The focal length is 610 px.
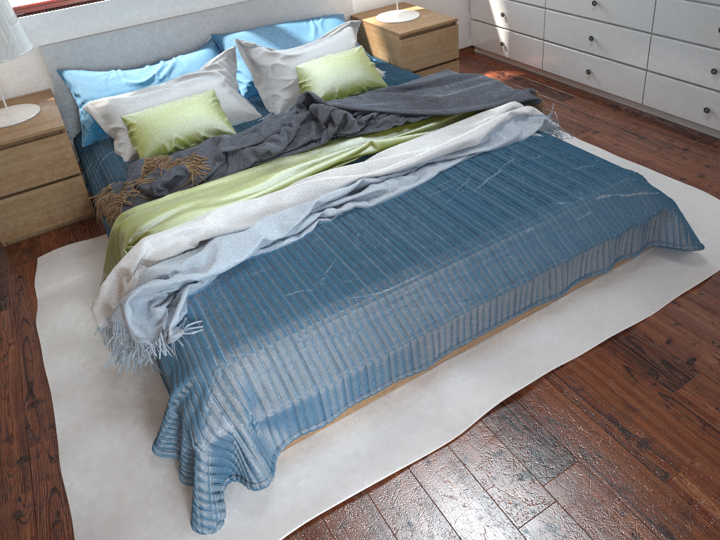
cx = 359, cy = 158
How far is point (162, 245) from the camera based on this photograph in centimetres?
214

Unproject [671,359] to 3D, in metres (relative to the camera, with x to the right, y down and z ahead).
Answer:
(1.00, 0.65, 1.97)

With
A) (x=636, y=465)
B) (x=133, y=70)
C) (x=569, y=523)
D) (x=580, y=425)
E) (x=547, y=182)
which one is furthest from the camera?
(x=133, y=70)

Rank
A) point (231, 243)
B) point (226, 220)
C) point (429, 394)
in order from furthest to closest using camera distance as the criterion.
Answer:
point (226, 220) → point (231, 243) → point (429, 394)

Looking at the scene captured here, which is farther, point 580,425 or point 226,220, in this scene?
point 226,220

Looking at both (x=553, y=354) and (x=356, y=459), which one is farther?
(x=553, y=354)

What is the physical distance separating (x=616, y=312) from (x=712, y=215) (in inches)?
31.5

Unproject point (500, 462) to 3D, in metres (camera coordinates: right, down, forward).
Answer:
(0.39, 0.85, 1.71)

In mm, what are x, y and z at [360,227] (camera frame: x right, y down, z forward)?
(1, 253, 2259)

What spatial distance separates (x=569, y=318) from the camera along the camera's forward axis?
7.05 feet

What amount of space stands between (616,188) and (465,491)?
1268mm

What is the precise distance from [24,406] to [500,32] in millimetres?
3580

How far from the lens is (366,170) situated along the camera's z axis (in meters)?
2.55

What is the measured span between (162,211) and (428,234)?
1.00 m

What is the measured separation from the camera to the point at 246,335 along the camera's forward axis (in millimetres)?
1821

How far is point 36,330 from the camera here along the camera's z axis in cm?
238

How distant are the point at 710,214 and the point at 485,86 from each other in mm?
1117

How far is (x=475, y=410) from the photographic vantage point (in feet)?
6.09

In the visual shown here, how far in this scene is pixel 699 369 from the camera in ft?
6.32

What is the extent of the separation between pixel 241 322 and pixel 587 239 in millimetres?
1240

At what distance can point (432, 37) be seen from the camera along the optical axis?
3.72m

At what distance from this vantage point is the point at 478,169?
100 inches
